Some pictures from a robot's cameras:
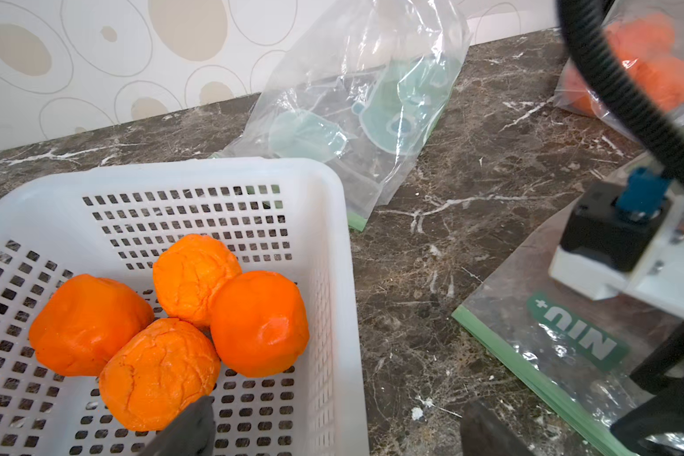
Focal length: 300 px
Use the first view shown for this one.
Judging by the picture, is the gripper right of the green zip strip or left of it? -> Left
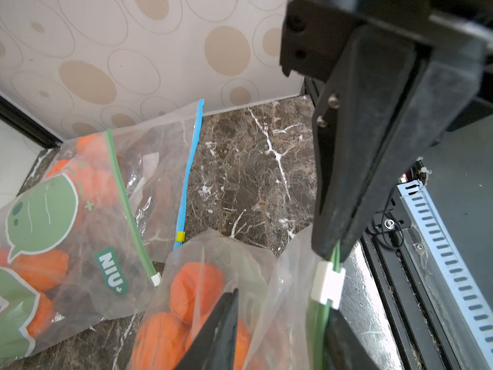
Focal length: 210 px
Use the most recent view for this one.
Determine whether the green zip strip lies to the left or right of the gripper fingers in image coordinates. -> Left
